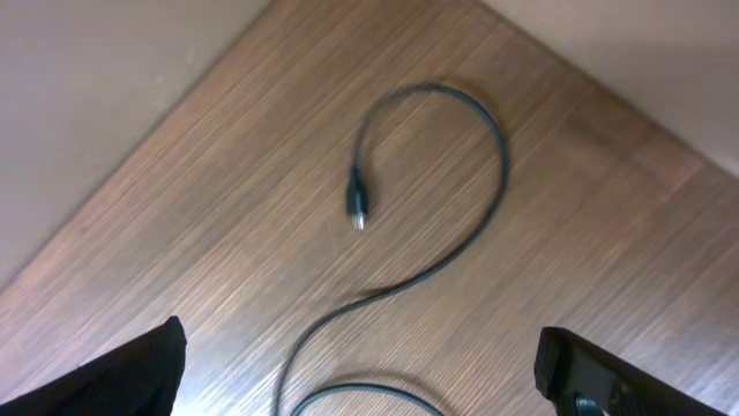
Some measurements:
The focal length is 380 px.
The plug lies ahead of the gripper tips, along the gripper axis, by 0.230 metres.
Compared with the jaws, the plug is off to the left.
